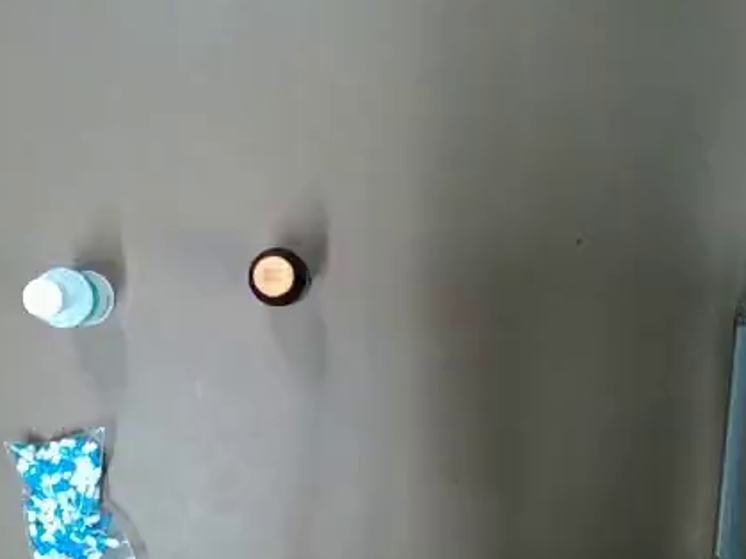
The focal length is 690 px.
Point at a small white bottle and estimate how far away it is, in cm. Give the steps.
Position in the image: (64, 298)
Edge pixels: (68, 269), (68, 326)
Span in pixels = 326 − 269 = 57 px
Actual span ≈ 4.4 cm
Distance from the camera = focal length × actual span ÷ span in pixels = 690 × 4.4 ÷ 57 = 53.3 cm
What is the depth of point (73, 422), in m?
0.610
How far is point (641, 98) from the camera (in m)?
0.571
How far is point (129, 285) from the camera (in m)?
0.596
